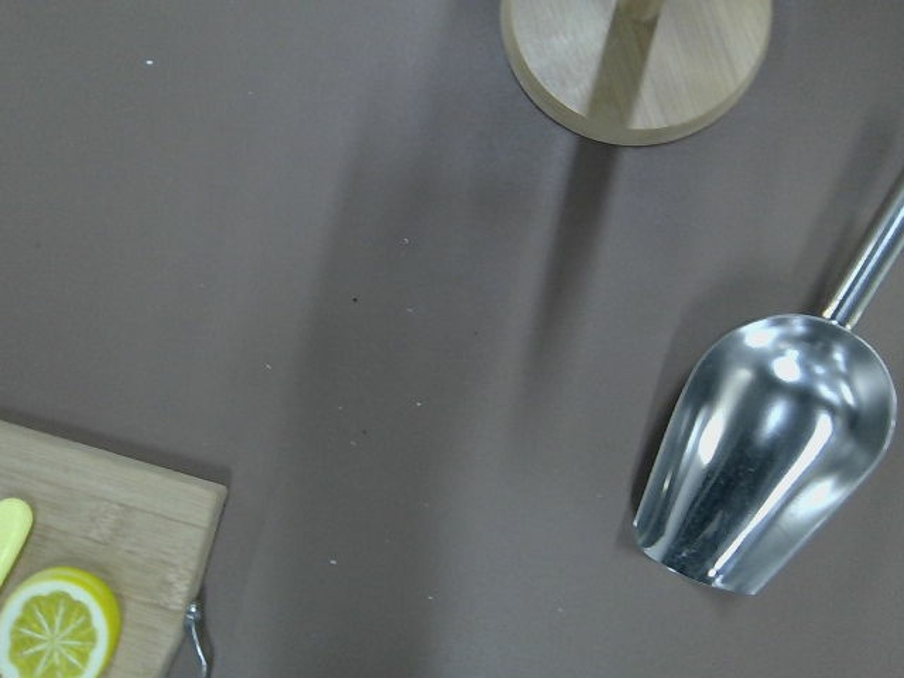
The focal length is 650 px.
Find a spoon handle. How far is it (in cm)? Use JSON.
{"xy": [883, 246], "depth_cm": 30.8}
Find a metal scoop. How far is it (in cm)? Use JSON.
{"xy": [783, 423], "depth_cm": 32.2}
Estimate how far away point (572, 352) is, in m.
0.361
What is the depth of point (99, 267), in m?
0.370
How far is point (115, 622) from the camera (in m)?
0.329
